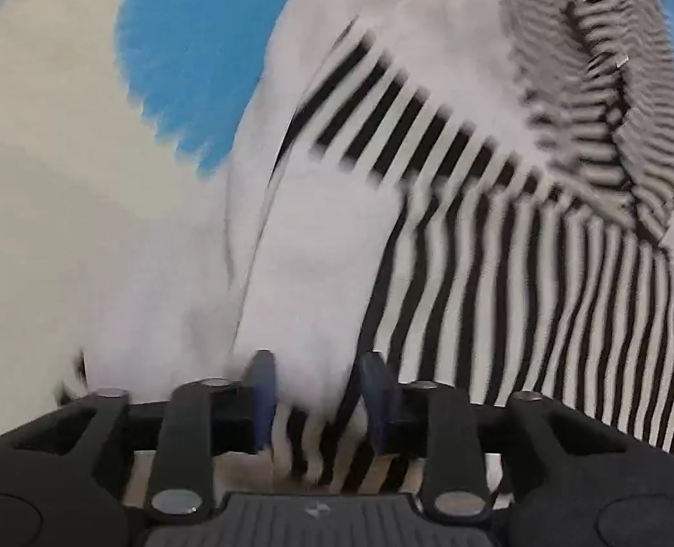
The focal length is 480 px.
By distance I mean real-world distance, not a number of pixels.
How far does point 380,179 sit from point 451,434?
0.173m

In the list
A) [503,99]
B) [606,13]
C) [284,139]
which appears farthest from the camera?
[606,13]

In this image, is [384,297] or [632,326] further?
[632,326]

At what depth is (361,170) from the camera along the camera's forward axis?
0.238 metres

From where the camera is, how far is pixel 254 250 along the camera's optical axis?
0.683 ft

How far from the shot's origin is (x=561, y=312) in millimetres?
238

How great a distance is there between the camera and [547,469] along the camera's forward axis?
6.8 cm

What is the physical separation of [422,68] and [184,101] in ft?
0.474

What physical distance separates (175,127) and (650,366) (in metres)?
0.313

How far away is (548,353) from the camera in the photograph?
22.8 cm

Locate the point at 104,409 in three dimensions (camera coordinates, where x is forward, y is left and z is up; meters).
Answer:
(0.085, 0.046, -0.028)

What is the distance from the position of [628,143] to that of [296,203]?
0.265 m

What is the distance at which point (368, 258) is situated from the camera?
217mm

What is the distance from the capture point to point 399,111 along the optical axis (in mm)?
258

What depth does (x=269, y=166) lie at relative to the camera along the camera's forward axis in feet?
0.741

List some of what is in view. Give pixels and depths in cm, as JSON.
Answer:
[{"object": "small black-and-white striped garment", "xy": [465, 217], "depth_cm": 24.0}]

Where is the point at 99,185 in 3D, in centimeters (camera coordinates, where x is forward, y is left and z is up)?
(21.7, 11.9, 4.3)

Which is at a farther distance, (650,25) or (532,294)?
(650,25)
